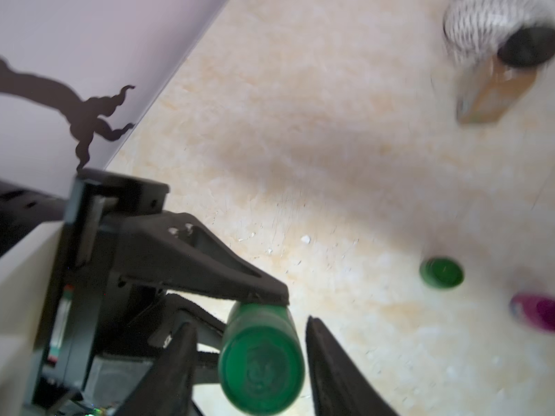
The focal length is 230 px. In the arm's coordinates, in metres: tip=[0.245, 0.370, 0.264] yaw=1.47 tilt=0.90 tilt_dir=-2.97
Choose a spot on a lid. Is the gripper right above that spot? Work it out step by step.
Lid: at (260, 371)
Going straight down, the gripper lands at: (251, 333)
Gap right in the image ~ 0.005 m
Gap up in the image ~ -0.011 m
Image right, in the arm's axes = (cos(yaw), sin(yaw)) = (cos(1.47), sin(1.47)) = (0.101, 0.995)
Image up, in the arm's axes = (-sin(yaw), cos(yaw)) = (-0.995, 0.101)
Move = gap right * image right + gap up * image up = 0.005 * (0.101, 0.995) + (-0.011) * (-0.995, 0.101) = (0.011, 0.004) m
New position = tip + move = (0.245, 0.370) + (0.011, 0.004) = (0.256, 0.374) m
Distance to move = sqrt(0.011**2 + 0.004**2) = 0.012 m
Lined up (within 0.02 m)? 0.012 < 0.02, so yes
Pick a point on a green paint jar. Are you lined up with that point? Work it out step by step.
Green paint jar: at (256, 314)
Going straight down, the gripper lands at: (251, 333)
Gap right in the image ~ 0.003 m
Gap up in the image ~ 0.006 m
Image right, in the arm's axes = (cos(yaw), sin(yaw)) = (cos(1.47), sin(1.47)) = (0.101, 0.995)
Image up, in the arm's axes = (-sin(yaw), cos(yaw)) = (-0.995, 0.101)
Move = gap right * image right + gap up * image up = 0.003 * (0.101, 0.995) + 0.006 * (-0.995, 0.101) = (-0.006, 0.004) m
New position = tip + move = (0.245, 0.370) + (-0.006, 0.004) = (0.239, 0.374) m
Distance to move = sqrt((-0.006)**2 + 0.004**2) = 0.007 m
Lined up (within 0.02 m)? 0.007 < 0.02, so yes
